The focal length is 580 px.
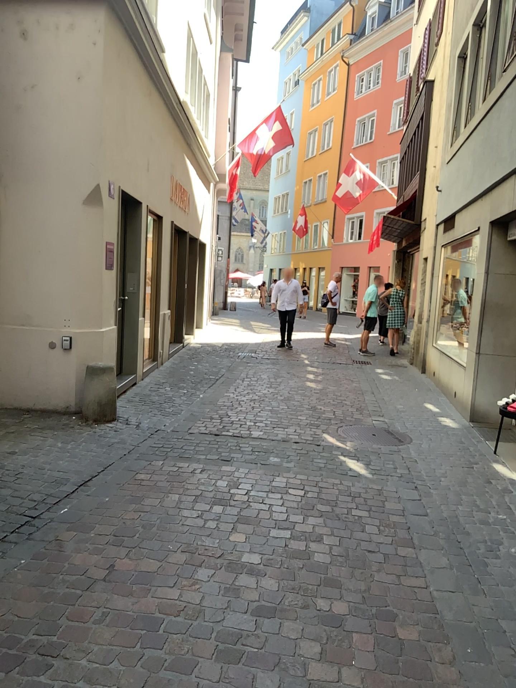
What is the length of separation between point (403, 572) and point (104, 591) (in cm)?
147

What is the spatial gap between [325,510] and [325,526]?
241 millimetres

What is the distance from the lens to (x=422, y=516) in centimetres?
370

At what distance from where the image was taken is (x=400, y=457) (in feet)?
16.1

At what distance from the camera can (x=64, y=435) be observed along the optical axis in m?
4.87

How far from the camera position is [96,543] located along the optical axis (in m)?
3.01

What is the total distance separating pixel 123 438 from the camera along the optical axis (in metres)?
4.97

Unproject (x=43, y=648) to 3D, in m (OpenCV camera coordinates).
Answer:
(-0.81, 1.14, 2.15)

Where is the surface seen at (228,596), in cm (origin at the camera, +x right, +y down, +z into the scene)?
(-14, 114, 257)

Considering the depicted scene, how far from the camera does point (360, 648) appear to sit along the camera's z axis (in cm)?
229

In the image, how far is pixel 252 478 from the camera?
4176 millimetres

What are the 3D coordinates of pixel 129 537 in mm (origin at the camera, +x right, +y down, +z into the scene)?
(-699, 1051, 3098)

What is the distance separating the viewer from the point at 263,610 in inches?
98.0

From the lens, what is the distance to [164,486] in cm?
390

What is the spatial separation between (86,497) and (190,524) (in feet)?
2.49
